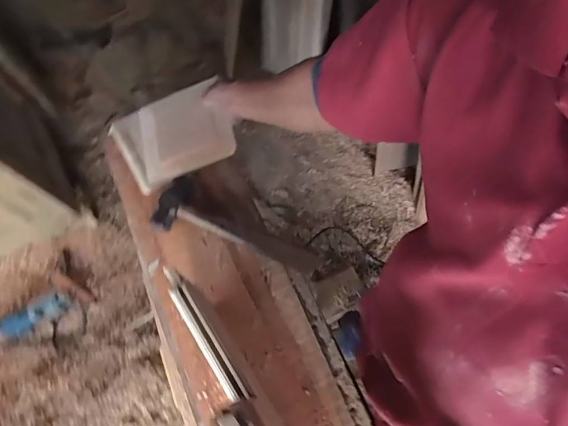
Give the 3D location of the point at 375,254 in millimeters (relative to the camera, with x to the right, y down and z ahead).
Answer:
(317, 141, 1429)

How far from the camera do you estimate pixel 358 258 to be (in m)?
1.425

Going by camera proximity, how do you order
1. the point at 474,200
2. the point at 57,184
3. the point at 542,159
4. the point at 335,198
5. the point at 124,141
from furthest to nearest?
the point at 335,198, the point at 57,184, the point at 124,141, the point at 474,200, the point at 542,159

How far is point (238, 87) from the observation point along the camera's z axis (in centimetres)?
65.2

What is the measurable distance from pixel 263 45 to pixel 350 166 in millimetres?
617

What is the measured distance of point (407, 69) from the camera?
1.081ft

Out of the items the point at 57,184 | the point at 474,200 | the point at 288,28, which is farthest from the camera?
the point at 288,28

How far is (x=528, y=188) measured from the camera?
8.65 inches

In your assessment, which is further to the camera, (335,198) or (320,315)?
(335,198)

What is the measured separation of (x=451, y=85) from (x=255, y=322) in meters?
0.527

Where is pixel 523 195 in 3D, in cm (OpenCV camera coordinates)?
(12.9, -0.9, 22.3)

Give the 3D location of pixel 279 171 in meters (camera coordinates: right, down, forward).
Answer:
(-0.015, -0.147, 1.490)

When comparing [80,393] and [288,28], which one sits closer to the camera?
[80,393]

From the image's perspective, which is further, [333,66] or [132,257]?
[132,257]

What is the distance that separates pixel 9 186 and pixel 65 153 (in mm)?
626

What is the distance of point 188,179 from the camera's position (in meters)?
0.784

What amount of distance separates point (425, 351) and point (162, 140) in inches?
23.44

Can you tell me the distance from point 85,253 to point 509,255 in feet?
4.596

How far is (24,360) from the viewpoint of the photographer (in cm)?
122.4

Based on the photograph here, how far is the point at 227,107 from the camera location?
0.706 m

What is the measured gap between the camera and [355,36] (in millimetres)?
391

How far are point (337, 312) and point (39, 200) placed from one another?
0.900 m

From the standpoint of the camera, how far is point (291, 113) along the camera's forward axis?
21.54 inches
